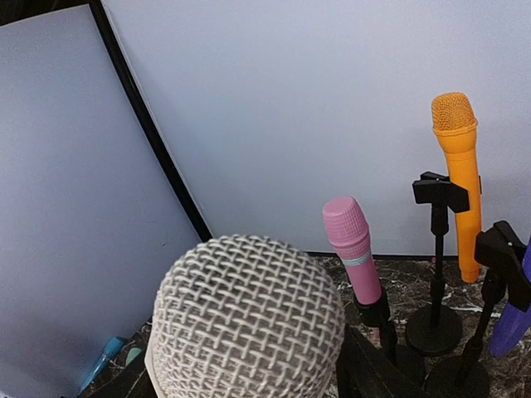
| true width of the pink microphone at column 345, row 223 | 1.4 inches |
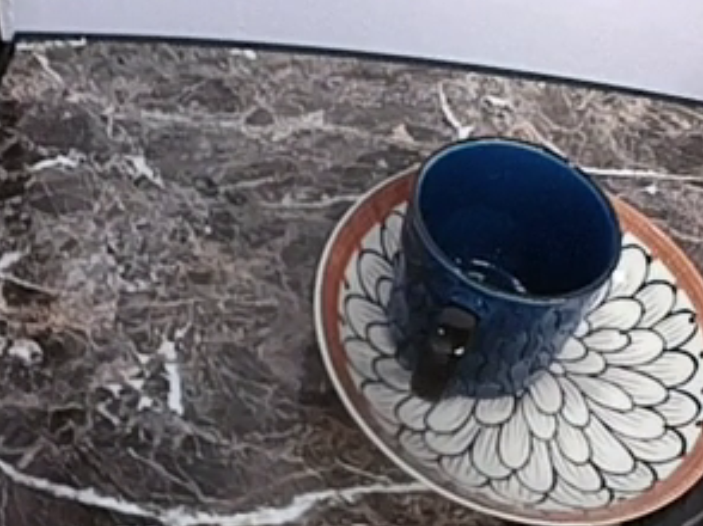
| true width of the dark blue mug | 3.1 inches |
